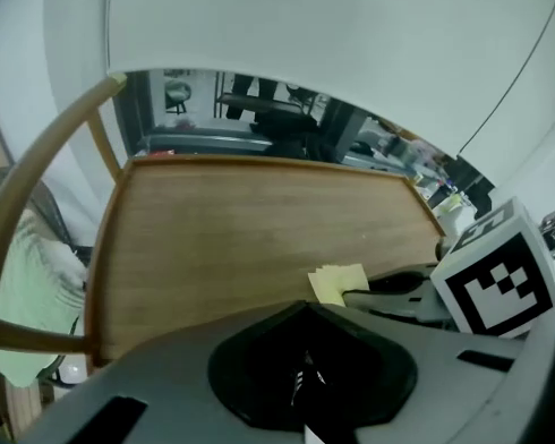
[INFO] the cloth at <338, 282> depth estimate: 187 mm
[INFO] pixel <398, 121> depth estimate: 540 mm
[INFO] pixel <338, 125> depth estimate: 667 mm
